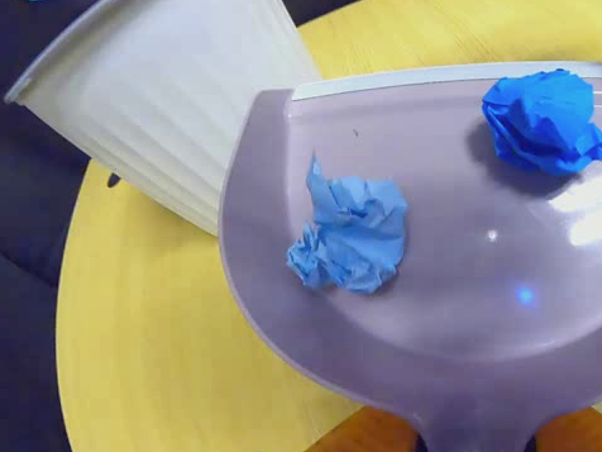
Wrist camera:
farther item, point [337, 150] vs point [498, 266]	point [337, 150]
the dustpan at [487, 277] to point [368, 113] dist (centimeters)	9
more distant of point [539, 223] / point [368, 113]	point [368, 113]
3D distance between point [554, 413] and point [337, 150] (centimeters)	14
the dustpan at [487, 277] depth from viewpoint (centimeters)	13
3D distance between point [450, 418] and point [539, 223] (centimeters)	8
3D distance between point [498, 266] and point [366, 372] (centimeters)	6
